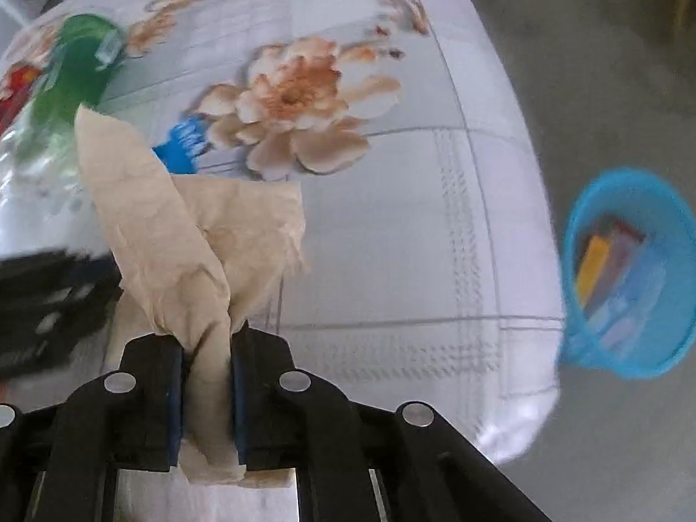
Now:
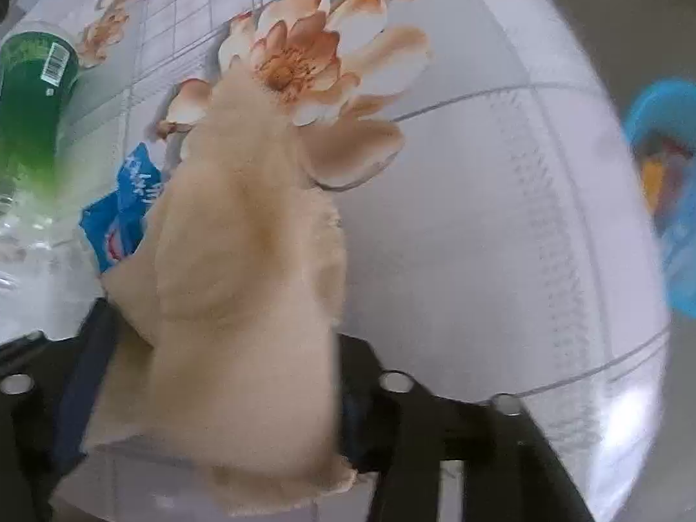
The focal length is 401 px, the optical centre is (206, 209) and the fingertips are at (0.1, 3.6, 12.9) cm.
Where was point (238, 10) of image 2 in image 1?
[270, 41]
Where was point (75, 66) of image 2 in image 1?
[123, 53]
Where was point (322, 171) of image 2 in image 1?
[310, 160]
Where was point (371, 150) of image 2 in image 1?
[346, 151]
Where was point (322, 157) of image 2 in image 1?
[312, 151]
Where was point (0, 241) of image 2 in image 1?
[35, 177]
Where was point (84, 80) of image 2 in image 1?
[128, 66]
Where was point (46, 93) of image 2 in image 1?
[96, 69]
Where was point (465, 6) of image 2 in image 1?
[435, 70]
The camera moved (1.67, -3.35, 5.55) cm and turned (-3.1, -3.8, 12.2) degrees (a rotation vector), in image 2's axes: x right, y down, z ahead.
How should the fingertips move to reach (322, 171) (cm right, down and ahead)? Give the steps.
Match in image 1: (310, 160)
Lens distortion: small
Corrected for the turn = (310, 160) rotated by (3.1, 3.8, -12.2) degrees = (324, 112)
Shift in y = 112 − 171 = -59 px
Pixels from centre = 112 − 209 = -97 px
Depth = (focal length × move down − pixels from centre × move ahead) ÷ shift = (401 × (-3.35) − (-97) × 5.55) ÷ (-59) = (-1343.35 − (-538.35)) ÷ (-59) = -805 ÷ (-59) = 13.6 cm
Right of the camera ≈ 4.1 cm
Down from the camera ≈ -1.3 cm
From the fingertips = (right, down, depth) − fingertips = (4.1, -1.3, 13.6) − (0.1, 3.6, 12.9) = (4.0, -4.9, 0.7) cm
Between the fingers? no
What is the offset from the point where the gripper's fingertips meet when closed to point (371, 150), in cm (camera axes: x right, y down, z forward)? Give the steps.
Match in image 1: (346, 151)
Lens distortion: small
Corrected for the turn = (346, 151) rotated by (3.1, 3.8, -12.2) degrees = (360, 95)
Shift in y = 95 − 150 = -55 px
Pixels from centre = 95 − 209 = -114 px
Depth = (focal length × move down − pixels from centre × move ahead) ÷ shift = (401 × (-3.35) − (-114) × 5.55) ÷ (-55) = (-1343.35 − (-632.7)) ÷ (-55) = -710.65 ÷ (-55) = 12.9 cm
Right of the camera ≈ 5.7 cm
Down from the camera ≈ -2.1 cm
From the fingertips = (right, down, depth) − fingertips = (5.7, -2.1, 12.9) − (0.1, 3.6, 12.9) = (5.6, -5.7, 0.0) cm
Between the fingers? no
